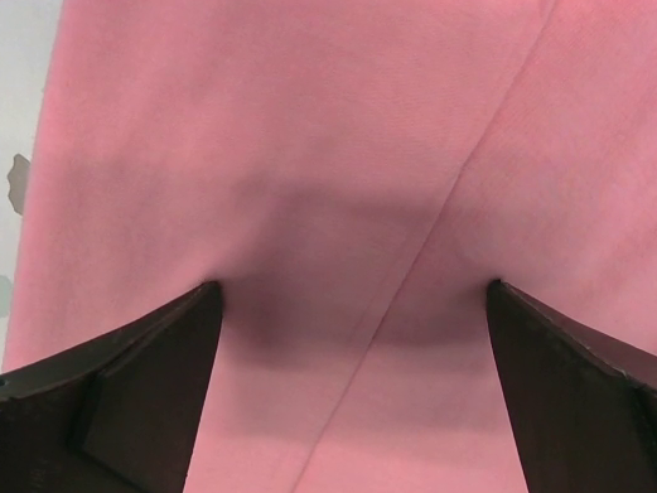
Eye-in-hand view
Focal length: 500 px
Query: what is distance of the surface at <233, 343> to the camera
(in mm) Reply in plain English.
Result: I'd estimate 160 mm.
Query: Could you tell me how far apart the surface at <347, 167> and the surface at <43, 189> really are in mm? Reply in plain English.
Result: Roughly 85 mm in a straight line.
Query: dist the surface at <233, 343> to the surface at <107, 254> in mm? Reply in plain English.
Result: Around 46 mm, point to point.
